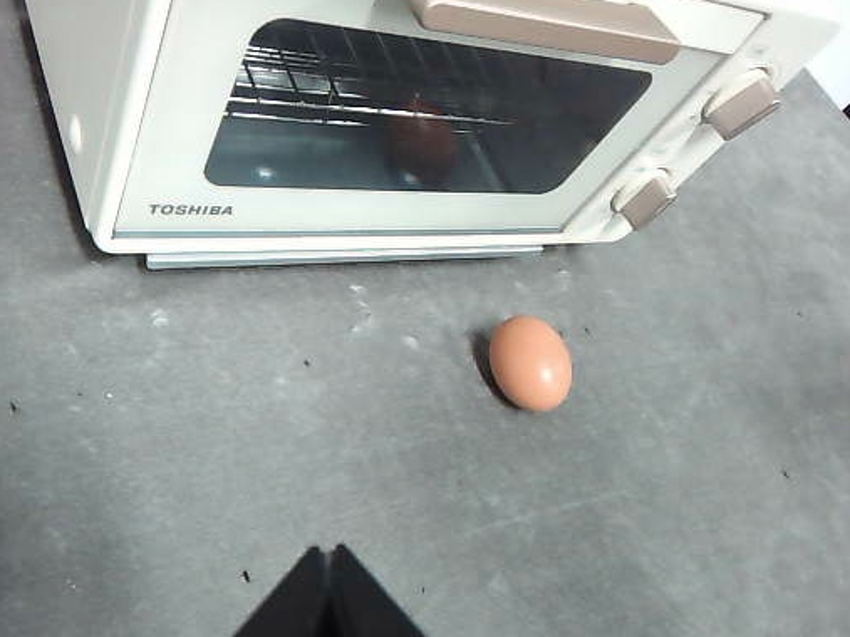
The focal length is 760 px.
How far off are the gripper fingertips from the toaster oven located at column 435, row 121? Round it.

0.30 m

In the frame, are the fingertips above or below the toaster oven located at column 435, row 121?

below

